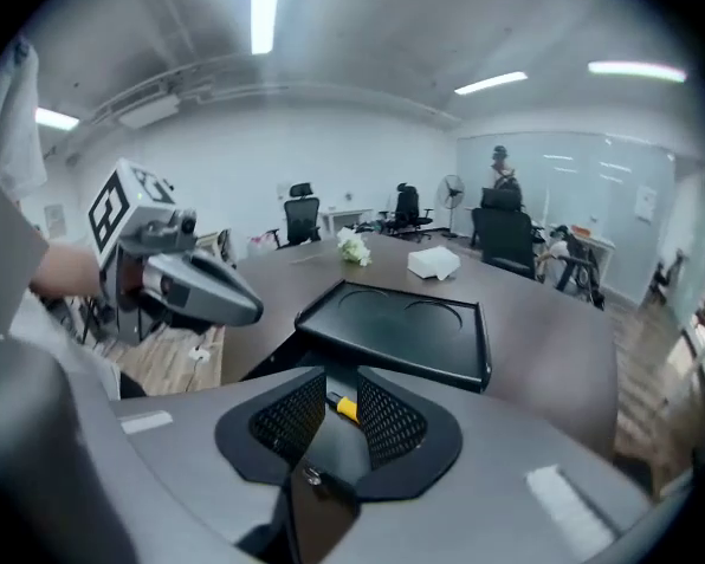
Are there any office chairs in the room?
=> Yes, there are several black office chairs around the room.
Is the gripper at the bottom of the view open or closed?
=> The gripper is open, with a gap between its two fingers.
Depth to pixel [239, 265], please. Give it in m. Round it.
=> Seen from the camera, pixel [239, 265] lies at a depth of 0.72 metres.
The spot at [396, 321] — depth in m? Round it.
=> The camera depth at the spot at [396, 321] is 0.24 metres.
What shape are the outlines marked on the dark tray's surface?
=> Round, like circles.
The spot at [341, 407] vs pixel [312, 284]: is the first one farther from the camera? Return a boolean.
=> False
